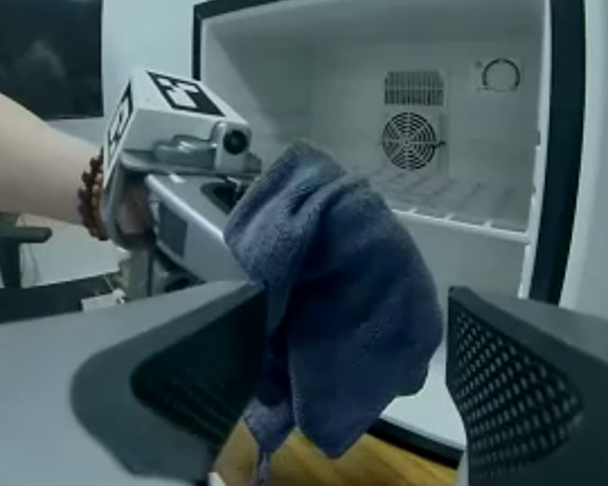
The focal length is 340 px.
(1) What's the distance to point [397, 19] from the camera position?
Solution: Somewhere near 271 mm.
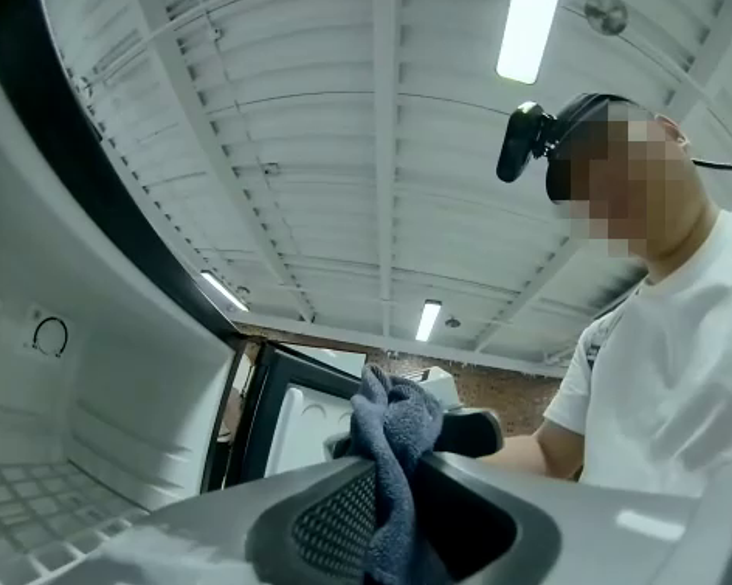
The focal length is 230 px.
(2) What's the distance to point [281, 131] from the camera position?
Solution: Somewhere near 1693 mm.
